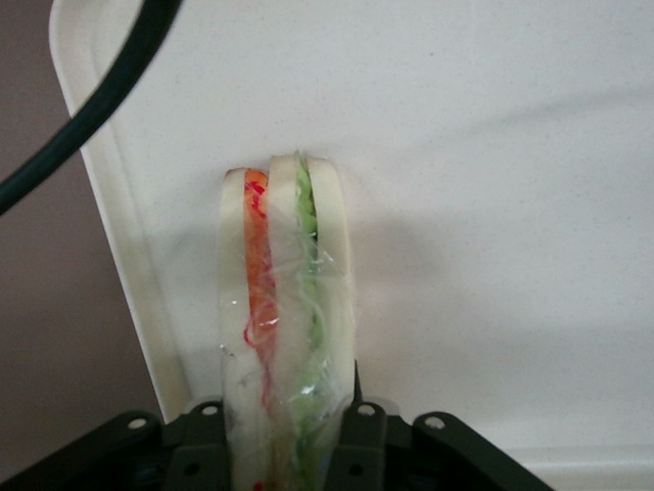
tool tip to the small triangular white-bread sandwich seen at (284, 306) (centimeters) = 5.6
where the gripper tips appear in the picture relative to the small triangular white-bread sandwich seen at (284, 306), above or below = below
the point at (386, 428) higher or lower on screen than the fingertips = lower
